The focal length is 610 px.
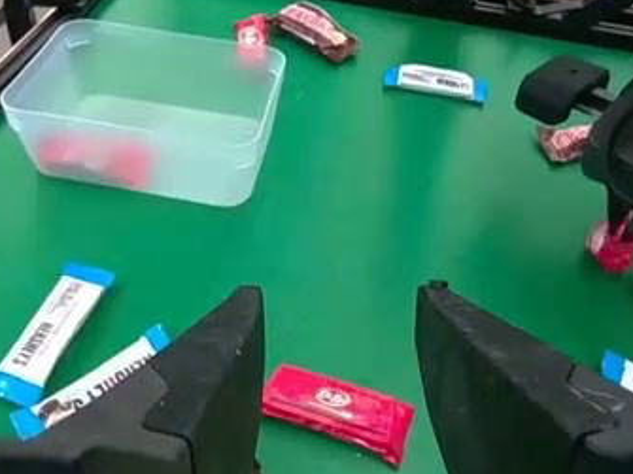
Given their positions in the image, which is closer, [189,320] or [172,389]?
[172,389]

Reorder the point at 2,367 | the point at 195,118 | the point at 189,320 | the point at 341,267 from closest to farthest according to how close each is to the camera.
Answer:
the point at 2,367 < the point at 189,320 < the point at 341,267 < the point at 195,118

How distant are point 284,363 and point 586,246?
241 millimetres

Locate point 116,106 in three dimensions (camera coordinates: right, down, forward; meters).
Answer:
(-0.166, -0.108, 0.495)

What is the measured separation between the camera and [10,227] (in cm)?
40.4

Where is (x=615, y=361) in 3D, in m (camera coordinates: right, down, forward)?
(0.177, 0.074, 0.375)

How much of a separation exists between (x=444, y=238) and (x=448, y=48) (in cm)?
26.1

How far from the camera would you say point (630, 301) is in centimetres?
41.6

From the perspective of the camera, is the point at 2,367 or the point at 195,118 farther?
the point at 195,118

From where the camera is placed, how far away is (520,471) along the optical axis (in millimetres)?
72

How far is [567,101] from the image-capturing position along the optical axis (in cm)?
38.2

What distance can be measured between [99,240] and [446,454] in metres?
0.35

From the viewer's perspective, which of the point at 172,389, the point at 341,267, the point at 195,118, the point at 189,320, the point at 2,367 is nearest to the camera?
the point at 172,389

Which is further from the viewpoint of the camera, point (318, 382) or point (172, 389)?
point (318, 382)

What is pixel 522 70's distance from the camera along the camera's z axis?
0.60m

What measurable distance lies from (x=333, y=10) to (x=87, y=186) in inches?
13.56

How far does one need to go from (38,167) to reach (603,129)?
36.8 centimetres

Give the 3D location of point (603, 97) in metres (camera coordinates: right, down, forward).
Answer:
(0.179, -0.088, 0.386)

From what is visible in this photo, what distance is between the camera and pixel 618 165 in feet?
1.07

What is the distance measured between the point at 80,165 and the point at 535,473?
0.41 m

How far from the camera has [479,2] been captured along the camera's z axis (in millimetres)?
649

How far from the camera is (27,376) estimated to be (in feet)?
1.07

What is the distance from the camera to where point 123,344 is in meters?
0.36
